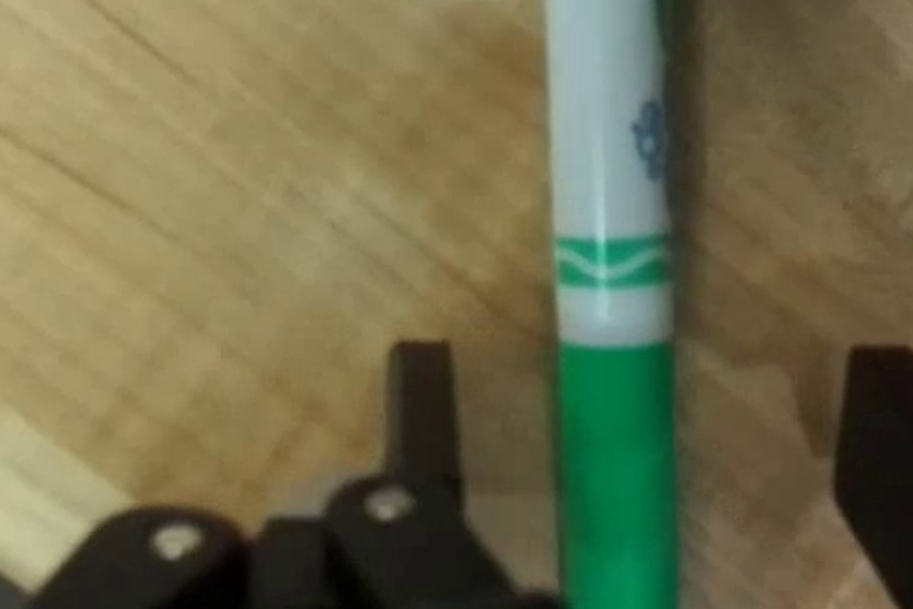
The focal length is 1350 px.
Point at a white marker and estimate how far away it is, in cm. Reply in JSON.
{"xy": [606, 43], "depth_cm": 15.9}
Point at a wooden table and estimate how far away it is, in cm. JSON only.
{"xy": [63, 43], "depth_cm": 17.7}
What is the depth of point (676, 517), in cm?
18.3
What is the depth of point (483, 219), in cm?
17.8
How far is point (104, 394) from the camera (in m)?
0.185
